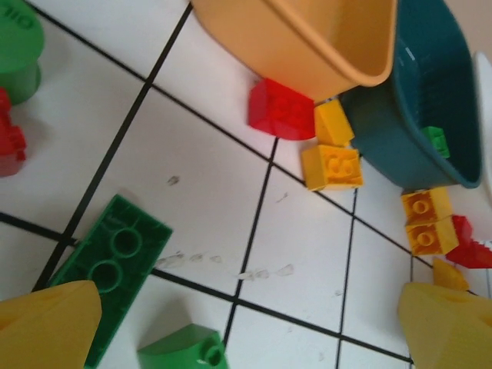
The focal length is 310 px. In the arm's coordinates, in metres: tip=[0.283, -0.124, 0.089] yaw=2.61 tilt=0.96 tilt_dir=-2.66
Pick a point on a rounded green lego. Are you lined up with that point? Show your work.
Rounded green lego: pixel (184, 354)
Where the gripper would land if lowered vertically: (152, 290)
Error right in the image ≈ 0.008 m
Error up in the image ≈ -0.025 m
Image right, in the arm's axes = (cos(yaw), sin(yaw)) = (cos(2.61), sin(2.61)) = (-0.862, 0.507)
Image up, in the arm's axes = (-sin(yaw), cos(yaw)) = (-0.507, -0.862)
Move = error right × image right + error up × image up = 0.008 × (-0.862, 0.507) + (-0.025) × (-0.507, -0.862) = (0.006, 0.026) m
Goal = tip + move = (0.283, -0.124) + (0.006, 0.026) = (0.289, -0.098) m
Distance to move = √(0.006² + 0.026²) = 0.027 m
Lined up (within 0.02 m)? 0.027 ≥ 0.02, so no
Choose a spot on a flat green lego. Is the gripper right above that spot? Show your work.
Flat green lego: pixel (108, 269)
Where the gripper would land if lowered vertically: (152, 290)
Error right in the image ≈ -0.027 m
Error up in the image ≈ 0.010 m
Image right, in the arm's axes = (cos(yaw), sin(yaw)) = (cos(2.61), sin(2.61)) = (-0.862, 0.507)
Image up, in the arm's axes = (-sin(yaw), cos(yaw)) = (-0.507, -0.862)
Move = error right × image right + error up × image up = -0.027 × (-0.862, 0.507) + 0.010 × (-0.507, -0.862) = (0.018, -0.022) m
Goal = tip + move = (0.283, -0.124) + (0.018, -0.022) = (0.301, -0.146) m
Distance to move = √(0.018² + (-0.022)²) = 0.028 m
Lined up (within 0.02 m)? 0.028 ≥ 0.02, so no
